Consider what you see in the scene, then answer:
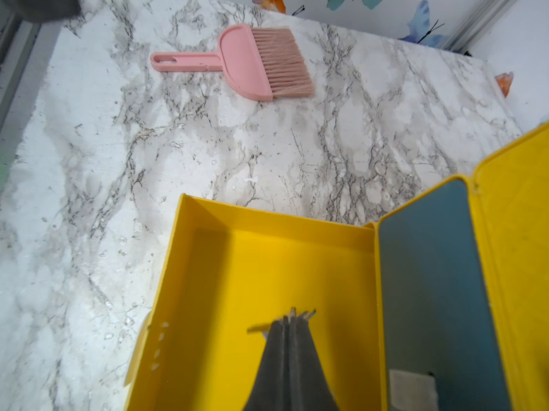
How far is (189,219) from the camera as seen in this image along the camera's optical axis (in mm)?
189

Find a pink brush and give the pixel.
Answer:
(247, 62)

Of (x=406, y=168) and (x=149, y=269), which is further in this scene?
(x=406, y=168)

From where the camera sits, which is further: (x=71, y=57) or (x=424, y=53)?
(x=424, y=53)

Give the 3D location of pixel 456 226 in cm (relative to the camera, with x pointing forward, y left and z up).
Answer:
(11.0, -8.9, -1.0)

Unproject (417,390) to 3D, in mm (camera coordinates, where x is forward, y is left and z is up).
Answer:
(118, -75, -90)

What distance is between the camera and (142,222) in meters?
0.211

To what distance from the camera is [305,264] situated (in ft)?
0.742

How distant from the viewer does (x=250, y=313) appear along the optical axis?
201 millimetres

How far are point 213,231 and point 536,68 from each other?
1.916 ft

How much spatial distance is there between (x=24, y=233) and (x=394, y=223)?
11.13 inches

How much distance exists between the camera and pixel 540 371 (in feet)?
0.242

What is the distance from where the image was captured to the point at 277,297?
0.210 m

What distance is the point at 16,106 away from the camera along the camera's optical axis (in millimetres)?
223

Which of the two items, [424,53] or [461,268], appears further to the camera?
[424,53]

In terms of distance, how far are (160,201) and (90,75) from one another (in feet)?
0.512

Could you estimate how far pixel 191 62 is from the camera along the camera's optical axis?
11.04 inches

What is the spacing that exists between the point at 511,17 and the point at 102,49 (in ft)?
2.173
